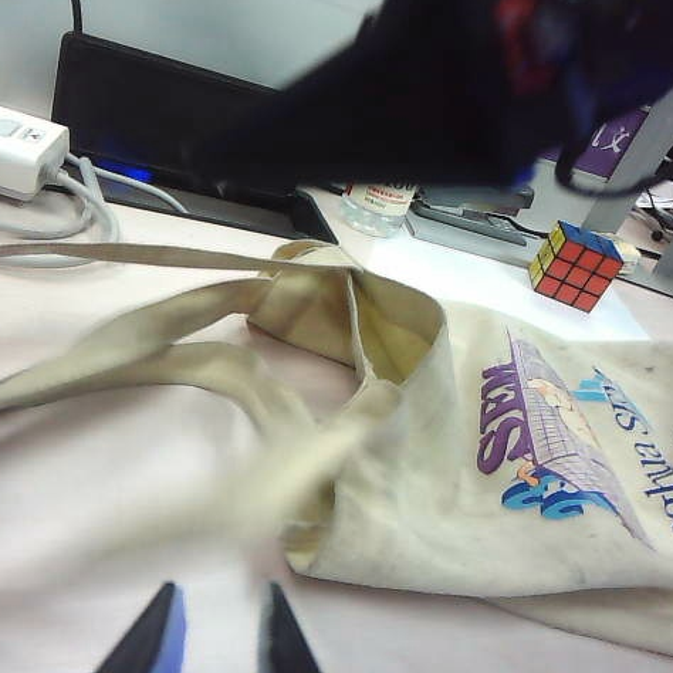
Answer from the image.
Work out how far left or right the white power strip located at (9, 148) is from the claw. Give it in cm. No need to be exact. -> 17 centimeters to the left
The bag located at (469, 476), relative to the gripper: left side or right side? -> right
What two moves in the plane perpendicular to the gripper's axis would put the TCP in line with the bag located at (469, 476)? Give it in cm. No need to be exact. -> 10 centimeters to the right; 15 centimeters down
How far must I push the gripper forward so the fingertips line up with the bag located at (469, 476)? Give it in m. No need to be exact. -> about 0.19 meters
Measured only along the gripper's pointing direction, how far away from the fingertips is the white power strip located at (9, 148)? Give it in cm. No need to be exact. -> about 36 centimeters
